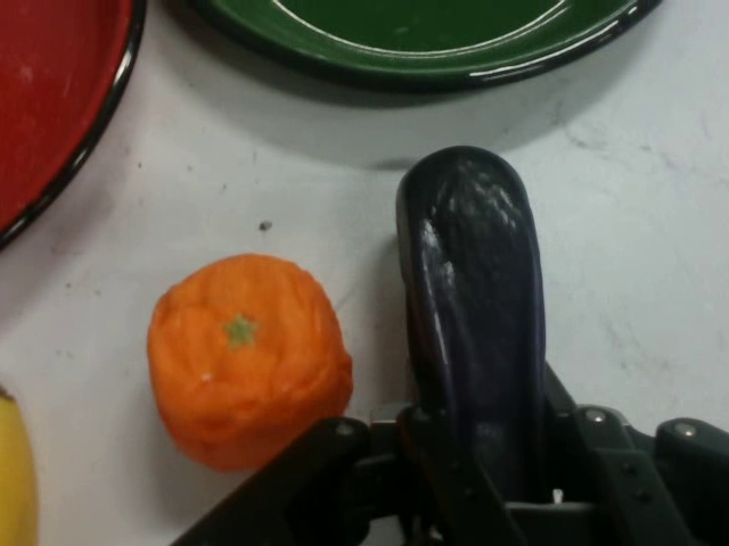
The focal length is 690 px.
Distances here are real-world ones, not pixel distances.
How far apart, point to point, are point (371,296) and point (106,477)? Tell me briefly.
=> Around 103 mm.
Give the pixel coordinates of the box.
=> This photo doesn't show any box.
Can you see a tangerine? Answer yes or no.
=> Yes.
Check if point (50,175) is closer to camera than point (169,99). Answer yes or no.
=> Yes.
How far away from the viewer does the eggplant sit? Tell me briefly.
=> Depth: 163 mm.
